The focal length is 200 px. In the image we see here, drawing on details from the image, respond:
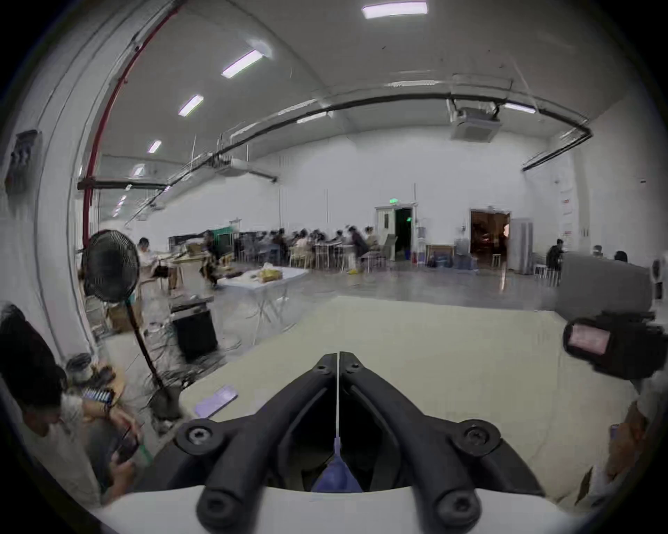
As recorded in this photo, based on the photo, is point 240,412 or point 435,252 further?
point 435,252

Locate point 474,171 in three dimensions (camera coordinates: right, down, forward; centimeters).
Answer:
(500.8, -342.8, 537.8)

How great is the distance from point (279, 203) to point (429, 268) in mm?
7246

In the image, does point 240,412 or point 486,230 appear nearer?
point 240,412

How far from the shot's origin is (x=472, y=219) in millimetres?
5872

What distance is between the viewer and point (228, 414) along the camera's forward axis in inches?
18.61

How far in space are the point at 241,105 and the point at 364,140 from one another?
486.0 cm

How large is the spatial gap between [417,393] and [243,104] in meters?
6.838

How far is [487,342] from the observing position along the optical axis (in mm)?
819

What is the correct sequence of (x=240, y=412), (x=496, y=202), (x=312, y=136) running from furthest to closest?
(x=312, y=136)
(x=496, y=202)
(x=240, y=412)

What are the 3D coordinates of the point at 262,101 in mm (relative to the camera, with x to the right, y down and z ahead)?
(-2037, -4748, 4087)

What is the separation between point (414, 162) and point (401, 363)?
7488 millimetres

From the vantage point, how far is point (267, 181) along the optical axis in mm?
9116

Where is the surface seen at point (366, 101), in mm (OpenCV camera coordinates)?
(646, -3312, 3005)

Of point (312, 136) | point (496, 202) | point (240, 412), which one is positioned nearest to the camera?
point (240, 412)

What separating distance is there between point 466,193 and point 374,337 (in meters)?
7.106

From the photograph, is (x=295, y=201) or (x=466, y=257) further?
(x=295, y=201)

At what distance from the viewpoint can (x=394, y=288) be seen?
393.7cm

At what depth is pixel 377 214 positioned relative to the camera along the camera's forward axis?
285.31 inches

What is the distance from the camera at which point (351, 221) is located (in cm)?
773.1

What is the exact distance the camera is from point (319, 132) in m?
6.840

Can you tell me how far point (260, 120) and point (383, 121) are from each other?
4335 mm

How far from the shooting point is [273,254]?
677.9cm
